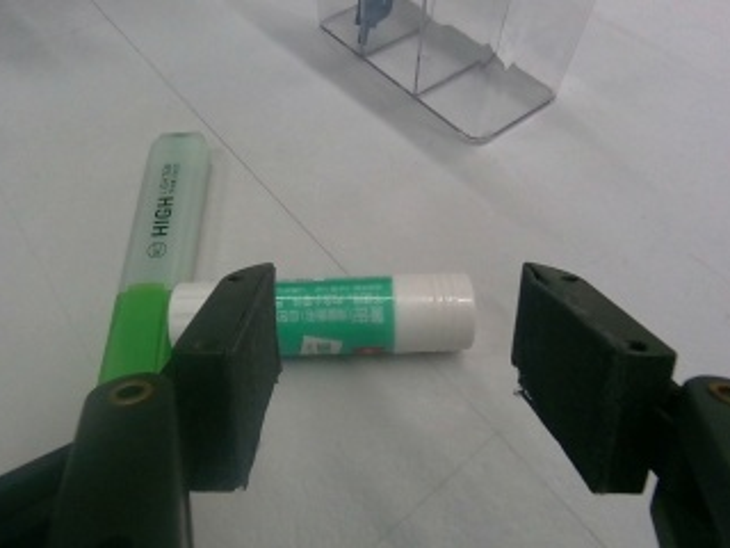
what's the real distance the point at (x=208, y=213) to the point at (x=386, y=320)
Approx. 97 millimetres
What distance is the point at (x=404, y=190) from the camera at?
Approx. 212 millimetres
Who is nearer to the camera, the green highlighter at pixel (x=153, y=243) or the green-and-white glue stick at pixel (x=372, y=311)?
The green-and-white glue stick
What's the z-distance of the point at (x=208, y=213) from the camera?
Approx. 205 millimetres
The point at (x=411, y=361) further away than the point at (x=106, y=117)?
No
